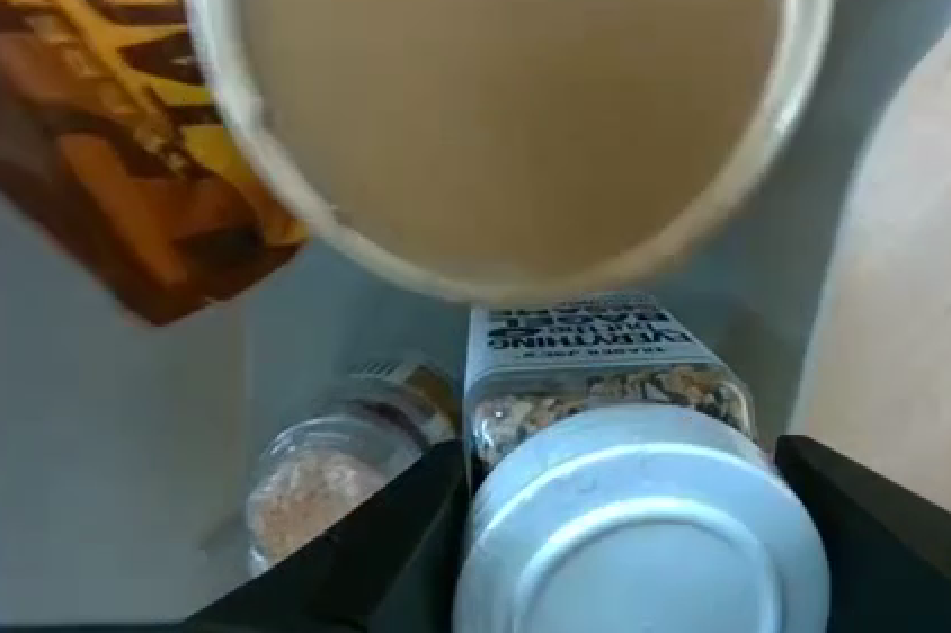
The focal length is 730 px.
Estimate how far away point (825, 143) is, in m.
0.173
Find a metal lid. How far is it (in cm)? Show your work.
Pixel: (641, 607)
Opposite edges: (463, 572), (825, 572)
Size in the image = 825 - 463 = 362 px
Physical size ≈ 4.0 cm
Depth = focal length × physical size / size in the image = 730 × 4.0 / 362 = 8.1 cm
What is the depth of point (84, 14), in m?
0.088
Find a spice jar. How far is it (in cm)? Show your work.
Pixel: (384, 413)
Opposite edges: (246, 515), (442, 374)
Size in the image = √((442 - 246)² + (515 - 374)²) = 241 px
Physical size ≈ 5.2 cm
Depth = focal length × physical size / size in the image = 730 × 5.2 / 241 = 15.8 cm
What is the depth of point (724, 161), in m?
0.068
